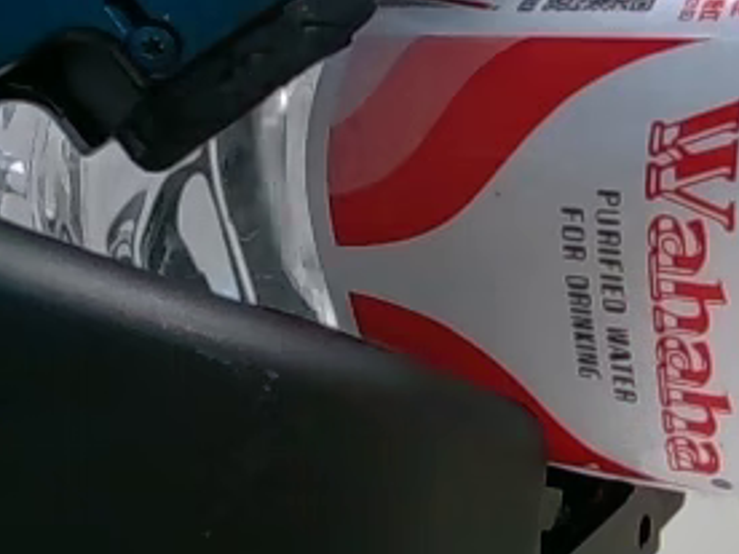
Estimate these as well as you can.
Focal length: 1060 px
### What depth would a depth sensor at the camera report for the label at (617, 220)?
About 9 cm.

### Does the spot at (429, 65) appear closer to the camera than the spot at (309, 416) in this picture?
No.

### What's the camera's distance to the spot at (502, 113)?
About 9 cm.

